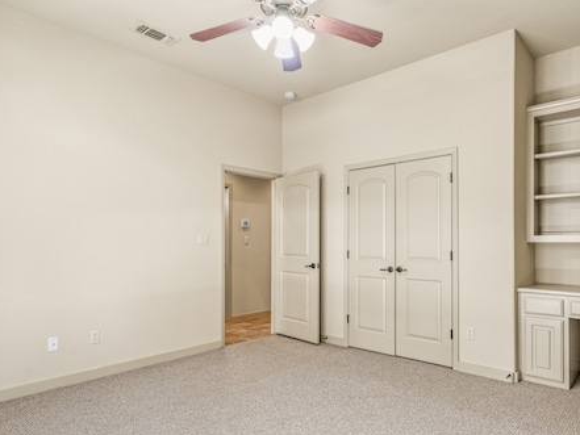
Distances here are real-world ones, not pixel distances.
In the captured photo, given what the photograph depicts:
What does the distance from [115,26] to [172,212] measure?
1754 mm

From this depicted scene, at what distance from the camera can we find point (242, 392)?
328 centimetres

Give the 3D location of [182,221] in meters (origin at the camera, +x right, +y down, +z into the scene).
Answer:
(-1.14, 0.05, 4.48)

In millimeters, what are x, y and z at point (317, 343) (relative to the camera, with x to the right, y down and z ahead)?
(346, 1530, 4790)

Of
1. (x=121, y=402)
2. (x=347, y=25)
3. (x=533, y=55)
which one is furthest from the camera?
(x=533, y=55)

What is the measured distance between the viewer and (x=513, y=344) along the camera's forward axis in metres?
3.30

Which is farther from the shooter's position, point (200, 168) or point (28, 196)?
point (200, 168)

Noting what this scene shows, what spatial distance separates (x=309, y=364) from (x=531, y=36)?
3.71 metres

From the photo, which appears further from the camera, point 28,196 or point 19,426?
point 28,196

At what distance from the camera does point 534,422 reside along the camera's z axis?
250 cm

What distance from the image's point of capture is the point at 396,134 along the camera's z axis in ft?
14.1

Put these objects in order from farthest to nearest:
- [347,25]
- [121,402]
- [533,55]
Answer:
[533,55] > [121,402] > [347,25]

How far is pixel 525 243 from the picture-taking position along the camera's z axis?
3.56m

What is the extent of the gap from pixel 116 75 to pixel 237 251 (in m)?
3.40

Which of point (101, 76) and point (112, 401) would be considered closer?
point (112, 401)

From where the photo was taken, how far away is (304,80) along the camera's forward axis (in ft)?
15.5

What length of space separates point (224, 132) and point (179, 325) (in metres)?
2.26

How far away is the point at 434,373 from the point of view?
357 cm

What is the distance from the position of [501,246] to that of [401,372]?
148 cm

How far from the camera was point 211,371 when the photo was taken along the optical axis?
3860 mm

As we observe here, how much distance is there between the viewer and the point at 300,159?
5.33 metres

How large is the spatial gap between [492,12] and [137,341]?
434 centimetres

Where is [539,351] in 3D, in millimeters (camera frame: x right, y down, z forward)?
(2138, 1147, 3201)
